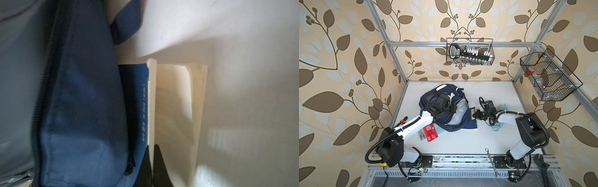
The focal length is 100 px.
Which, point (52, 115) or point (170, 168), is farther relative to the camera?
point (170, 168)

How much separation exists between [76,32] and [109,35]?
0.114ft

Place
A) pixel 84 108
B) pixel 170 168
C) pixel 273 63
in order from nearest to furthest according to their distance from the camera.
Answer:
pixel 273 63
pixel 84 108
pixel 170 168

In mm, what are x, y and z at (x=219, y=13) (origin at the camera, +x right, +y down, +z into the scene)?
(47, -50, 72)

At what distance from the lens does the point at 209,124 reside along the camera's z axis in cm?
8.3

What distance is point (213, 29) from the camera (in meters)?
0.07

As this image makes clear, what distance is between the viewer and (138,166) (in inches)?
4.60

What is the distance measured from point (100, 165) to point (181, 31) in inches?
5.20

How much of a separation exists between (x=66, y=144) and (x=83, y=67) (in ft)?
0.18

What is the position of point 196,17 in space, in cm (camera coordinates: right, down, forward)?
(3.5, -5.3, 8.0)

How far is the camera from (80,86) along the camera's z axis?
0.260 feet

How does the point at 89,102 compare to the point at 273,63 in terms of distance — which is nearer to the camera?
the point at 273,63

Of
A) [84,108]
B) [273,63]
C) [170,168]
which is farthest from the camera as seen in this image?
[170,168]

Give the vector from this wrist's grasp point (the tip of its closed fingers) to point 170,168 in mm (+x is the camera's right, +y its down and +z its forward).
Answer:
(19, 23, 13)

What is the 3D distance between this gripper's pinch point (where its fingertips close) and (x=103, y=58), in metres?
0.09

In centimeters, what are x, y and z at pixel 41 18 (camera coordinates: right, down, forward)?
(-8.5, -5.3, 8.1)

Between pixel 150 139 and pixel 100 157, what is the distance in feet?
0.16

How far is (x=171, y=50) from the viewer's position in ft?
0.31

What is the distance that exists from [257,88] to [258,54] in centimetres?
1.9

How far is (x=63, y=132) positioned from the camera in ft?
0.24

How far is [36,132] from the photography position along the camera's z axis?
67 millimetres

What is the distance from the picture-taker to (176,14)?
0.09 m

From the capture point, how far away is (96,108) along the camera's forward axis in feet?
0.28

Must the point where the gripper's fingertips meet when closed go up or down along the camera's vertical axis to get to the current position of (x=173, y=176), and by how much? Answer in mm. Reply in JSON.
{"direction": "down", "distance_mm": 29}

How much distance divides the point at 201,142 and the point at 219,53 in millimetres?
67

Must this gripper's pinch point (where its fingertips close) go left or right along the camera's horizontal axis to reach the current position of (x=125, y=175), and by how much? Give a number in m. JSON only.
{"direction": "left", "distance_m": 0.031}
